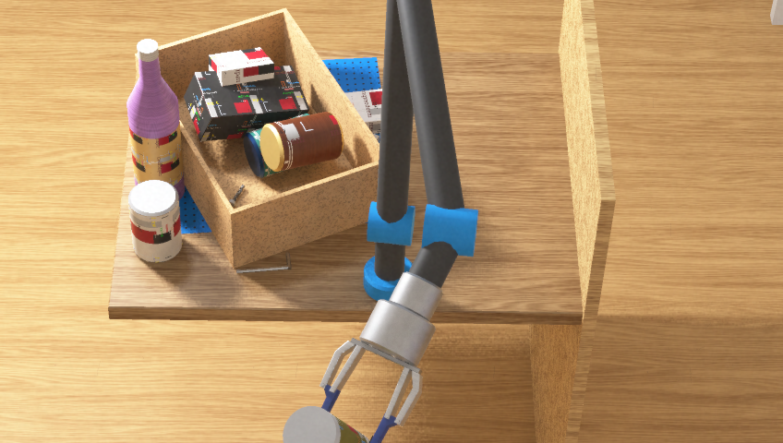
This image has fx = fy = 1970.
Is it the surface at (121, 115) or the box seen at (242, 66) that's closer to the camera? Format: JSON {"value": "box seen at (242, 66)"}
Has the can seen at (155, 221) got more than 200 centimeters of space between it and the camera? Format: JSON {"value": true}
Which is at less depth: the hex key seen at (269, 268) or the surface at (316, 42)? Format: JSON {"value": "hex key seen at (269, 268)"}
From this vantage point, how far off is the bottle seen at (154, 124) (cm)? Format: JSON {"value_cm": 290}
